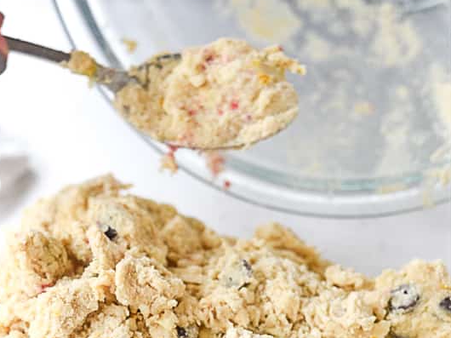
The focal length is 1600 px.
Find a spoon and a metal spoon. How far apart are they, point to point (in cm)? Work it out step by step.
Spoon: pixel (194, 92), depth: about 55.8 cm
Metal spoon: pixel (144, 82), depth: about 56.5 cm
Gap across the image: about 1.8 cm
Depth gap = 56.5 - 55.8 = 0.7 cm
Total distance = sqrt(gap across the image^2 + depth gap^2) = sqrt(1.8^2 + 0.7^2) = 1.9 cm
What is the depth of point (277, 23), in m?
0.620
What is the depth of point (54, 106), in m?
0.679
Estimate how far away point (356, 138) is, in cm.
60.0
